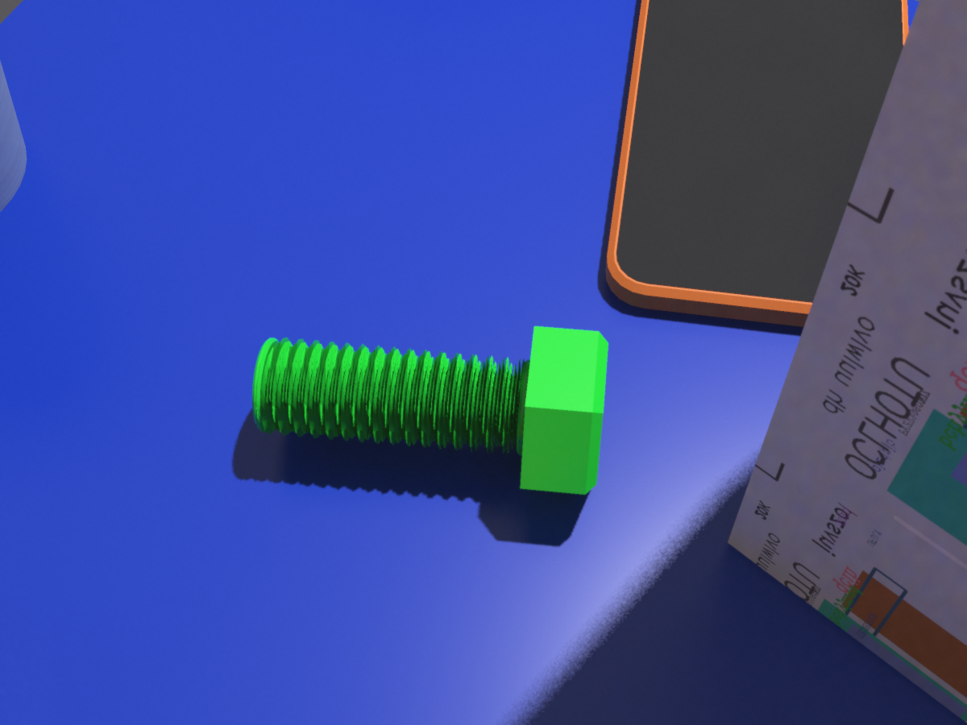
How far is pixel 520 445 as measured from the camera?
9.05 inches

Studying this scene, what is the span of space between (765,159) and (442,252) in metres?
0.079

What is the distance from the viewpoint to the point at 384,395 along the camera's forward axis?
23.1cm

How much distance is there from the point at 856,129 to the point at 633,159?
0.178ft

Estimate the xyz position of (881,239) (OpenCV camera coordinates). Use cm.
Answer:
(5.0, -1.5, 14.9)

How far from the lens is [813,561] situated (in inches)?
8.49

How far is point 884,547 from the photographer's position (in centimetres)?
19.5

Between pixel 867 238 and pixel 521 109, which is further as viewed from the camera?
pixel 521 109

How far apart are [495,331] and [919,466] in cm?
11.2

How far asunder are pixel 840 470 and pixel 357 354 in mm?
95

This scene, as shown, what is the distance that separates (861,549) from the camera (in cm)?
20.1

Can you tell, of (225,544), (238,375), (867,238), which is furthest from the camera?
(238,375)

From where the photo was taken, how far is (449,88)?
1.006 feet

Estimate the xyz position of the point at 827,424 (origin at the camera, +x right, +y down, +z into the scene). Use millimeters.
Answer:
(53, 10, 184)

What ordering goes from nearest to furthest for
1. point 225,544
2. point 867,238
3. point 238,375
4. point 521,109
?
point 867,238
point 225,544
point 238,375
point 521,109

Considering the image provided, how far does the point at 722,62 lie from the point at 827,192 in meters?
0.047

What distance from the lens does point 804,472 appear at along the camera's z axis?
0.648 feet

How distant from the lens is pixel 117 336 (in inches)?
10.51

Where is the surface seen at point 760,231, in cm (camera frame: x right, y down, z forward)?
(6.2, -3.0, 26.8)

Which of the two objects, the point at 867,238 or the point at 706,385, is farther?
the point at 706,385

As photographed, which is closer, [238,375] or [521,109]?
[238,375]

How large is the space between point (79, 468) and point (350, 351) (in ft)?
0.209

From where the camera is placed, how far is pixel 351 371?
0.233 m
